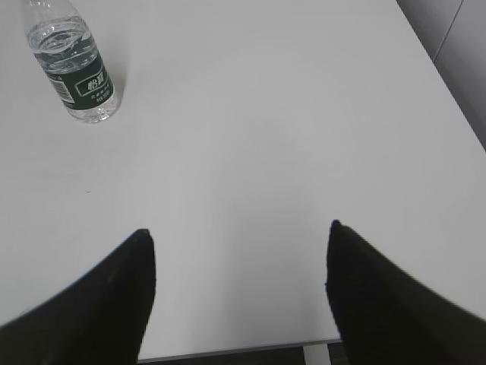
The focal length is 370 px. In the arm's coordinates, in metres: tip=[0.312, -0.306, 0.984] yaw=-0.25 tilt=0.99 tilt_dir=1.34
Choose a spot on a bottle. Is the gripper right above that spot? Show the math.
Bottle: at (74, 68)
Going straight down, the gripper lands at: (244, 343)
Error right in the picture: about -0.169 m
Error up in the picture: about 0.249 m
Picture right, in the arm's axes = (cos(yaw), sin(yaw)) = (cos(-0.25), sin(-0.25)) = (0.969, -0.247)
Picture up, in the arm's axes = (-sin(yaw), cos(yaw)) = (0.247, 0.969)
Move = error right * picture right + error up * picture up = -0.169 * (0.969, -0.247) + 0.249 * (0.247, 0.969) = (-0.102, 0.283) m
Target = tip + move = (0.312, -0.306) + (-0.102, 0.283) = (0.210, -0.023) m
Length of the move = sqrt((-0.102)^2 + 0.283^2) = 0.301 m
Lined up (within 0.02 m)? 0.301 >= 0.02, so no
